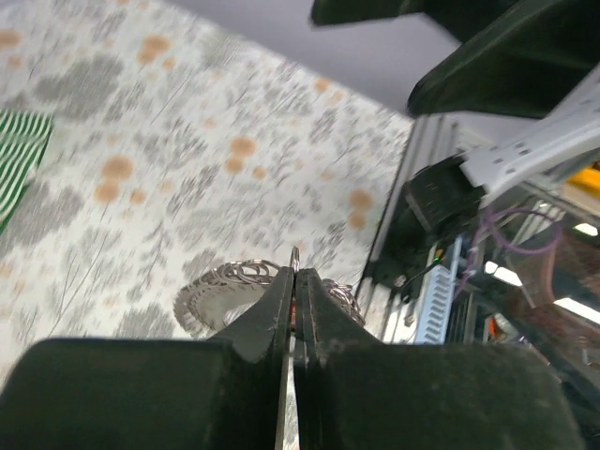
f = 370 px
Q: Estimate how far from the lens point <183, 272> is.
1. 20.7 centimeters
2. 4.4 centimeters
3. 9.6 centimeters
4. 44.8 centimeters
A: 4.
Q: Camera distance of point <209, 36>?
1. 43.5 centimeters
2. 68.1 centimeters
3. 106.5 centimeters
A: 2.
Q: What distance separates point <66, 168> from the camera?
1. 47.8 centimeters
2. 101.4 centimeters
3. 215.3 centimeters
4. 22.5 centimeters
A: 1.
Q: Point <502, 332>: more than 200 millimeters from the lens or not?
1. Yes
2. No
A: 1.
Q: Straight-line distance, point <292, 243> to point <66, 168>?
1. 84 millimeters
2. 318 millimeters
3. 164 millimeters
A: 2.
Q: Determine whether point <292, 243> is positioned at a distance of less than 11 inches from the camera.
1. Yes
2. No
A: 2.
